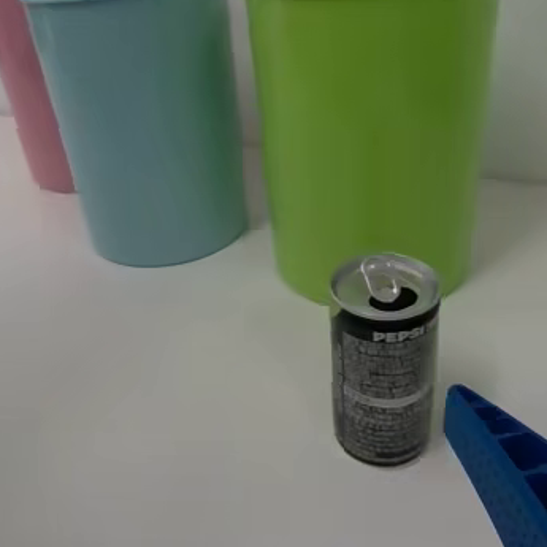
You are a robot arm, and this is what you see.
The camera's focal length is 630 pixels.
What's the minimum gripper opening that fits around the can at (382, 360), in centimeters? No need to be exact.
I'd put it at 5 cm.

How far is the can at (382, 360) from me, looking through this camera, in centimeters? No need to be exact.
I'd estimate 29 cm.

